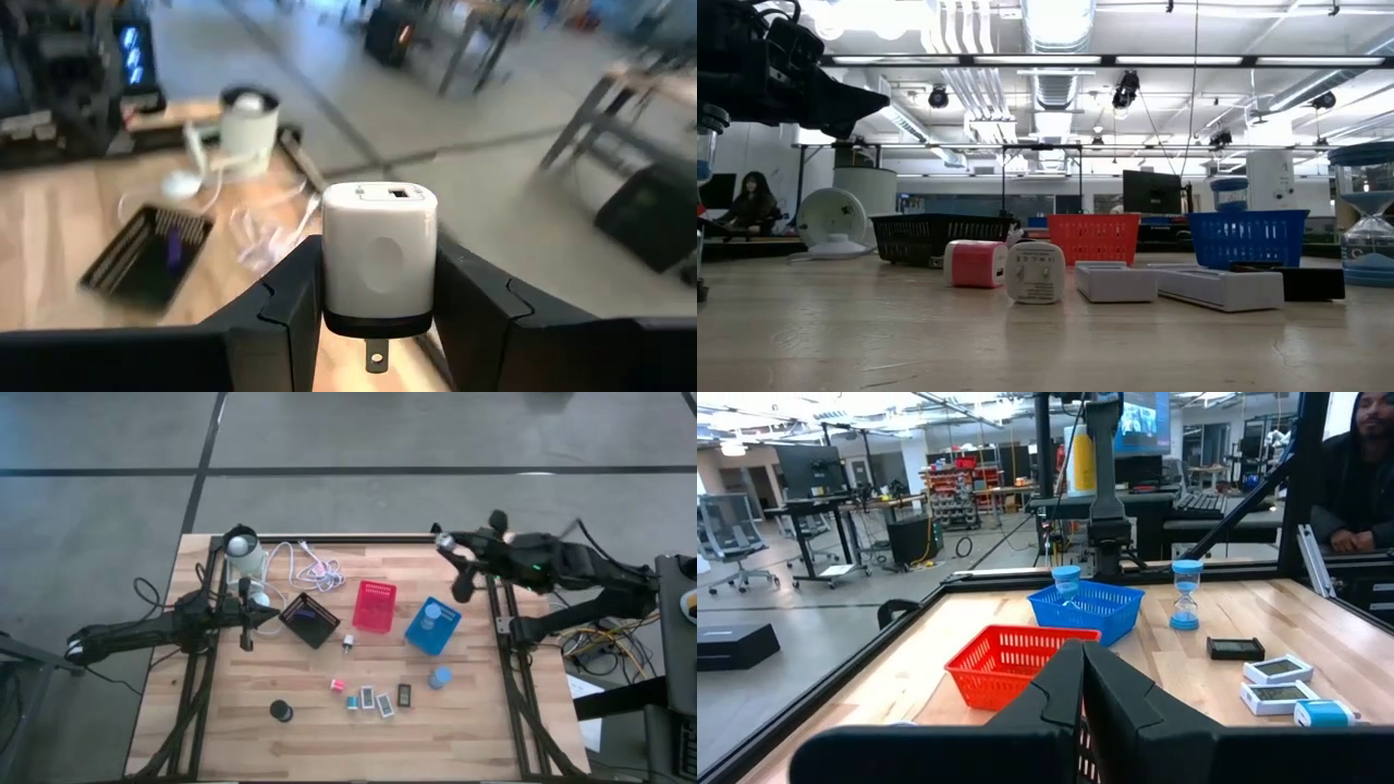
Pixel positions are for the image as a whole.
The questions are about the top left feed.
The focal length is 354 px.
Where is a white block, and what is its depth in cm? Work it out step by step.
Pixel: (379, 253)
Edge pixels: (324, 277), (435, 277)
Apparent size = 435 - 324 = 111 px
Actual size ~ 2.7 cm
Depth = focal length * actual size / apparent size = 354 * 2.7 / 111 = 8.6 cm
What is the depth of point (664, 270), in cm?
210.9
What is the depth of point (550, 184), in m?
2.66
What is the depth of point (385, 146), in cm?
251.4
